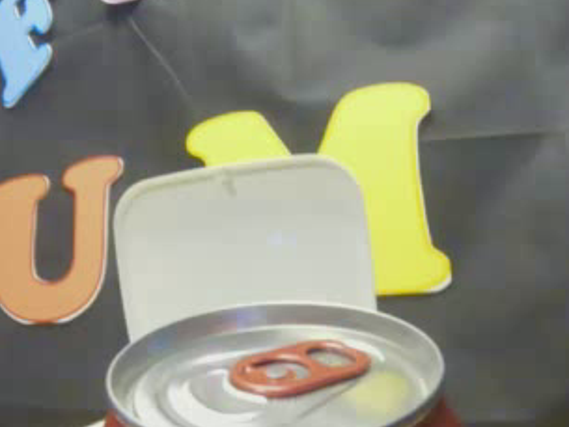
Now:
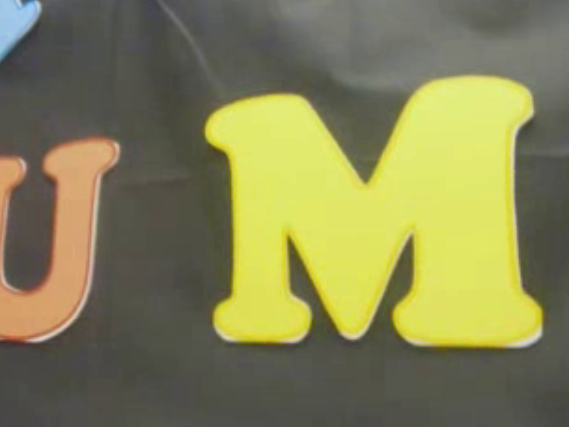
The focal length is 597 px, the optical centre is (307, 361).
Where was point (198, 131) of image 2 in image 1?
[181, 145]
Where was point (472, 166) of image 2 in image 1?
[385, 155]
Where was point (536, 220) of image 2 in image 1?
[441, 191]
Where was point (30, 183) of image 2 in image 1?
[53, 195]
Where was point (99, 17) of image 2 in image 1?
[100, 56]
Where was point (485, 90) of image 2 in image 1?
[393, 94]
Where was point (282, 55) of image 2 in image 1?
[240, 79]
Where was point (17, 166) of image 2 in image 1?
[42, 182]
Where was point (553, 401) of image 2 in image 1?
[464, 334]
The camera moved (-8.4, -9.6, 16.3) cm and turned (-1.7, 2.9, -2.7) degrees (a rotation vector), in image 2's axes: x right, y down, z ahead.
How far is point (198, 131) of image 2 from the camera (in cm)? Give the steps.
Same point in image 1: (181, 145)
Lens distortion: too large to triangulate
Depth ≈ 64.0 cm
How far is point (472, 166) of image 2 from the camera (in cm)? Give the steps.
Same point in image 1: (385, 155)
Lens distortion: too large to triangulate
Depth ≈ 54.1 cm
